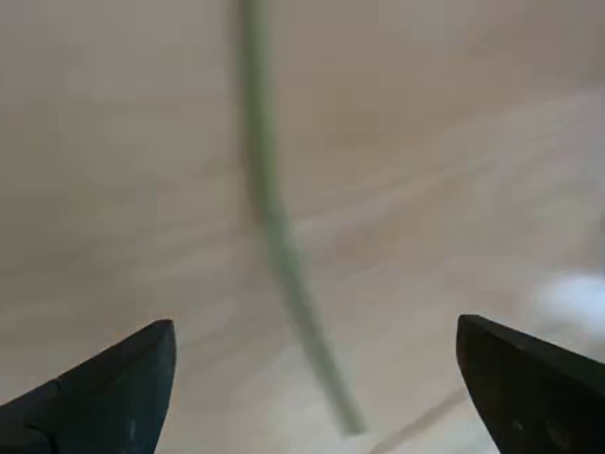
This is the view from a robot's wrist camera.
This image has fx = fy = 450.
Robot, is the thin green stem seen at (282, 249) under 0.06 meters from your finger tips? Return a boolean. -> true
